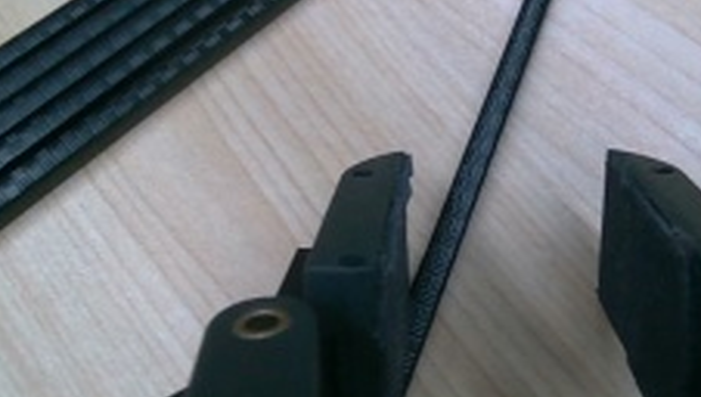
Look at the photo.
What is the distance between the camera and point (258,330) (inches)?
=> Somewhere near 2.7 in.
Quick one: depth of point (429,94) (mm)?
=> 120 mm or so.
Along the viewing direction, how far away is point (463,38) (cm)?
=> Approximately 12.2 cm.
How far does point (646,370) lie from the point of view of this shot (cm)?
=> 7.7 cm or so.
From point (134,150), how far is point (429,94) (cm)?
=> Roughly 5.3 cm.
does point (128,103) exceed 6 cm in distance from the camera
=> Yes
